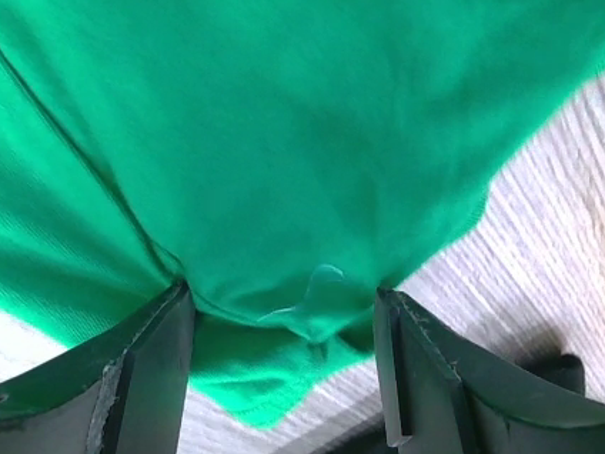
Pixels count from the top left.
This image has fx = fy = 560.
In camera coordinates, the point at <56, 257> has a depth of 13.5cm.
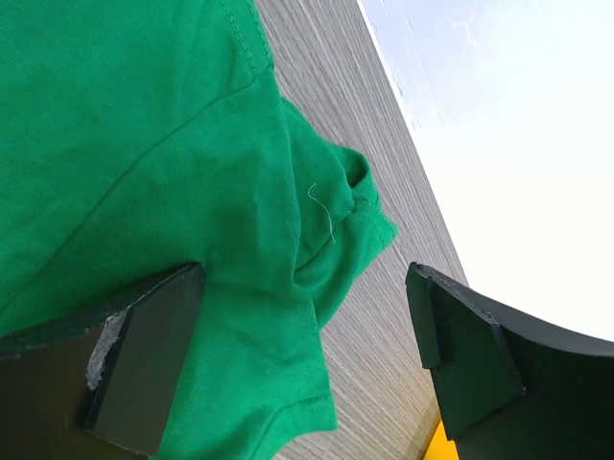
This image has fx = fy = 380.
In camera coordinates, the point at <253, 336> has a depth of 16.5cm.
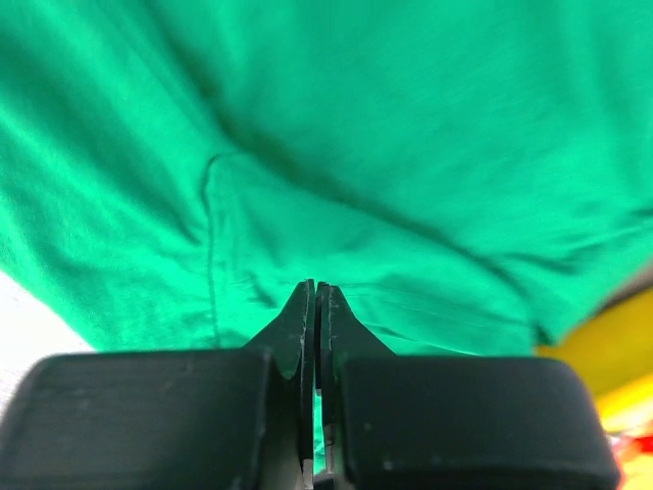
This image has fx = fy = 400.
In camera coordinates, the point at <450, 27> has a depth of 13.6cm.
